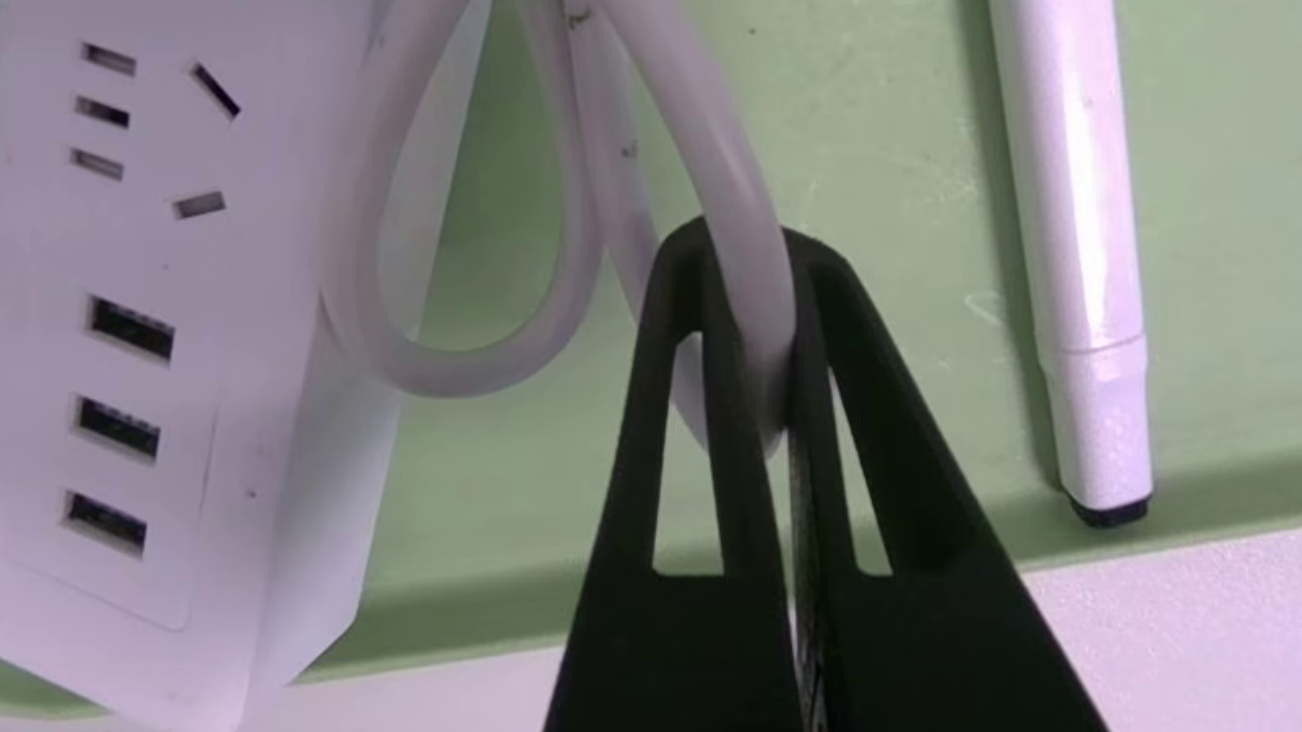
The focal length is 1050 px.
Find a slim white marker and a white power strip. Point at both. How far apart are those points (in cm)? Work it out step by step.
Slim white marker: at (1062, 120), depth ~ 15.4 cm
White power strip: at (112, 348), depth ~ 16.6 cm
Gap in the image plane ~ 15.1 cm
Depth gap = 16.6 - 15.4 = 1.2 cm
Straight-line distance = sqrt(gap in the image plane**2 + depth gap**2) = sqrt(15.1**2 + 1.2**2) = 15.1 cm
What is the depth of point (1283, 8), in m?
0.167
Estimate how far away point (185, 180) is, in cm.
15.8
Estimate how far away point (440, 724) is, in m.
0.197
